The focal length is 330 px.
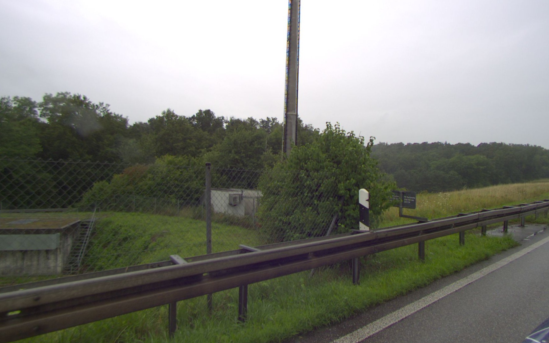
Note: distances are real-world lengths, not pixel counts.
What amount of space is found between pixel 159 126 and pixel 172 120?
337 centimetres

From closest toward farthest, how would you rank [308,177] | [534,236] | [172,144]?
[308,177]
[534,236]
[172,144]

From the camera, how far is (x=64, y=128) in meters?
58.6

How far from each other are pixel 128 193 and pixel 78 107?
3457 centimetres

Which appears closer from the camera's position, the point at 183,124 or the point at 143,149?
the point at 143,149

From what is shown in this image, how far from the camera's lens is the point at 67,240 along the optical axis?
23631 millimetres

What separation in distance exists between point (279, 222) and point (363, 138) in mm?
2476

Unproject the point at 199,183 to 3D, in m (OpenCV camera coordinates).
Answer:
(-8.28, 1.24, 36.22)

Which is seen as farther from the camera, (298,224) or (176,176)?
(176,176)

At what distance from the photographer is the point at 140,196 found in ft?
111

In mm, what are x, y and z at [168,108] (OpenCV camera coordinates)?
(-22962, -13201, 70897)

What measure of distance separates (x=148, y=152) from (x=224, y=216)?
126 feet

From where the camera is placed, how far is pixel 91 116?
61.8 meters

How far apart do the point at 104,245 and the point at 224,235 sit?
9908 millimetres

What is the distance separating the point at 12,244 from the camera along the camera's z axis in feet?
71.0

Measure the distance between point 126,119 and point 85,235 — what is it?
50528mm

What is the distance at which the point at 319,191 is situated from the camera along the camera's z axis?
6037 millimetres

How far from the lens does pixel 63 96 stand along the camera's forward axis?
70.5 m

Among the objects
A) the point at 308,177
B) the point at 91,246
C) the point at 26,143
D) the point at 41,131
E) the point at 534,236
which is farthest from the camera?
the point at 41,131

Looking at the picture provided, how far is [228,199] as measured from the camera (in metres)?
34.0

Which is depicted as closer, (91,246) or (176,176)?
(91,246)

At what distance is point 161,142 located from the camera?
218 ft

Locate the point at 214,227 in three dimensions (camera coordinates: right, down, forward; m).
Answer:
(-4.96, 4.45, 27.06)
